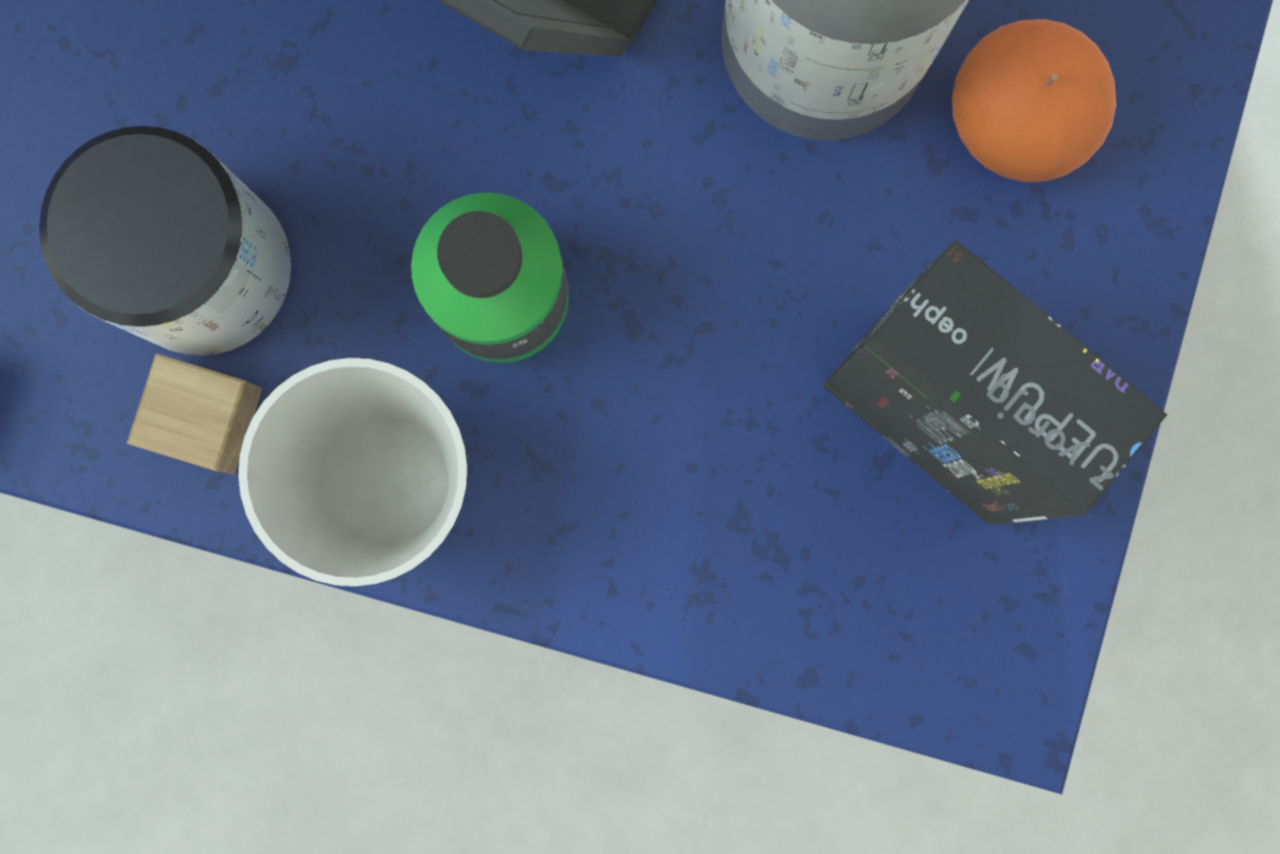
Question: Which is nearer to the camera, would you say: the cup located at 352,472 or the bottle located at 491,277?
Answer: The bottle, it seems.

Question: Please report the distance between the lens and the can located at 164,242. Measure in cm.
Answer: 71.7 cm from the camera.

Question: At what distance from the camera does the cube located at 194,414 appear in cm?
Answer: It's 78.5 cm away.

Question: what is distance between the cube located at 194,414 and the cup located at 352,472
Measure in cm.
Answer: They're about 7.0 cm apart.

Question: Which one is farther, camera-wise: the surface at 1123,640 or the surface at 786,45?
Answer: Farther: the surface at 1123,640

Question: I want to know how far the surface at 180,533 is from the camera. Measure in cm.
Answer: Roughly 81.9 cm.

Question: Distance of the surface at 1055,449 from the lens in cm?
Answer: I'd say 64.1 cm.

